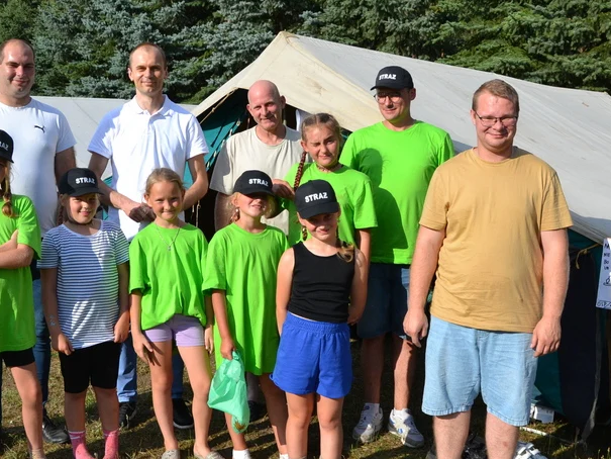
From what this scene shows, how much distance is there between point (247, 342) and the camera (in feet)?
11.5

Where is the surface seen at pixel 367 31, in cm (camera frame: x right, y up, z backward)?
(141, 453, -1701)

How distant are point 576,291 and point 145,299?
228 centimetres

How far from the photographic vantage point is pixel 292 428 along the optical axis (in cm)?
328

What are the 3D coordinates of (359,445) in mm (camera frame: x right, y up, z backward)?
(298, -1204, -4014)

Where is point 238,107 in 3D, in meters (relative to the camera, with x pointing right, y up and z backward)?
(-0.58, 1.06, -6.38)

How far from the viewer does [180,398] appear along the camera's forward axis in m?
4.30

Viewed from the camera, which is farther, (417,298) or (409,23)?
(409,23)

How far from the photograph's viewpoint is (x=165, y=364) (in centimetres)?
355

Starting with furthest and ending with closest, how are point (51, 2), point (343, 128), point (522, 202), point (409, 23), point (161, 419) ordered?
1. point (51, 2)
2. point (409, 23)
3. point (343, 128)
4. point (161, 419)
5. point (522, 202)

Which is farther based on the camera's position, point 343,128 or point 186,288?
point 343,128

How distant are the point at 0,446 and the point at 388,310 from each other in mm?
2237

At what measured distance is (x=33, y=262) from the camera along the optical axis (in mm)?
3652

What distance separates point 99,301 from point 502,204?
6.37ft

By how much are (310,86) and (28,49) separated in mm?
2130

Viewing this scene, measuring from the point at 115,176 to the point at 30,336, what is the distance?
1137 millimetres

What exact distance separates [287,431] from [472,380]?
0.88 metres

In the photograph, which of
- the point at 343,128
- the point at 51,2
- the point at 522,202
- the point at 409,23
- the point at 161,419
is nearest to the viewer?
the point at 522,202

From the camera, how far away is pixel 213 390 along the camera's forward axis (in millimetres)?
3379

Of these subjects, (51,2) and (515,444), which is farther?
(51,2)

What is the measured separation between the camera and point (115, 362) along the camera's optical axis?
362 cm

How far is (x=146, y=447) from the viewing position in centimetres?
393

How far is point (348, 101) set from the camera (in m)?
5.00
